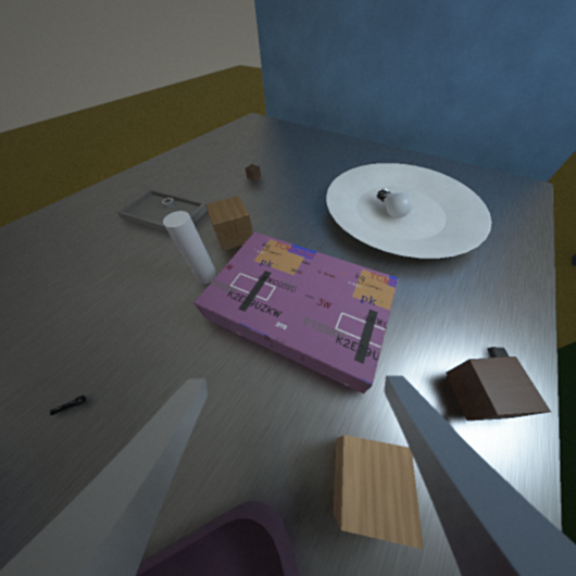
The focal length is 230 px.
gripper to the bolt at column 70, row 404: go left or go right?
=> Easy: left.
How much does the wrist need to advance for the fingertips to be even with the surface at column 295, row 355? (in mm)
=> Roughly 81 millimeters ahead of the tips.
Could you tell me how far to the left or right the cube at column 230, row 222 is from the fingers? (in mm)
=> 77 millimeters to the left or so.
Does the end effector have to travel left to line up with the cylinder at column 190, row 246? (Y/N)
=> Y.
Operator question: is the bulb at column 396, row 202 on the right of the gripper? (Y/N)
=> Y.
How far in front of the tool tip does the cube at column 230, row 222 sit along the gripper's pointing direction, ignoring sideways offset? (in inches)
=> 7.6 inches along the approach axis.
